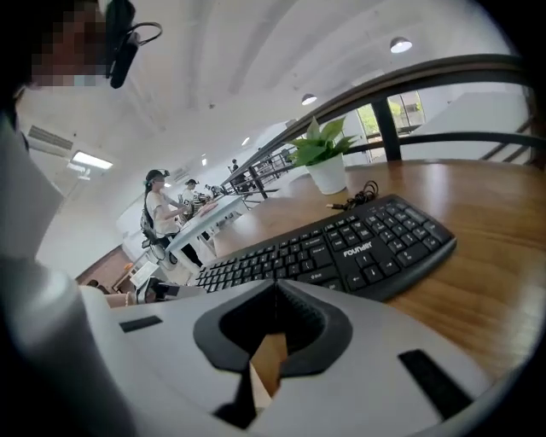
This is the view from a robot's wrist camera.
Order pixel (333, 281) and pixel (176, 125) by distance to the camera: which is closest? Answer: pixel (333, 281)
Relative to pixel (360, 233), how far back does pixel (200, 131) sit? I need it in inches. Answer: 126.1 inches
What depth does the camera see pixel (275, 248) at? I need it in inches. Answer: 9.1 inches
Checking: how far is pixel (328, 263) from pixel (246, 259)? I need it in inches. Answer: 6.1 inches
